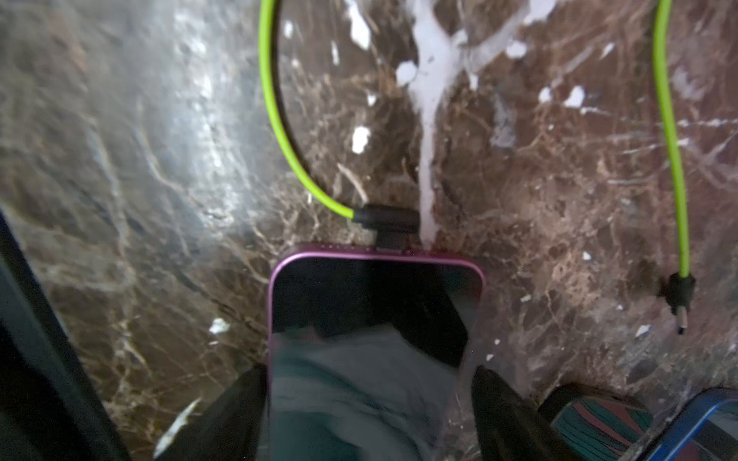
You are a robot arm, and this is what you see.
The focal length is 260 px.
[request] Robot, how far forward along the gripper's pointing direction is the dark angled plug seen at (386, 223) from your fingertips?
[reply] 0.4 in
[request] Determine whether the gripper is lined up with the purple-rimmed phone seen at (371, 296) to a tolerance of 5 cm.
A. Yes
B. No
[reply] A
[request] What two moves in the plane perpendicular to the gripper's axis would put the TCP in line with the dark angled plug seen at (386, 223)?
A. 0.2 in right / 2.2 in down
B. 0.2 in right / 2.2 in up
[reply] B
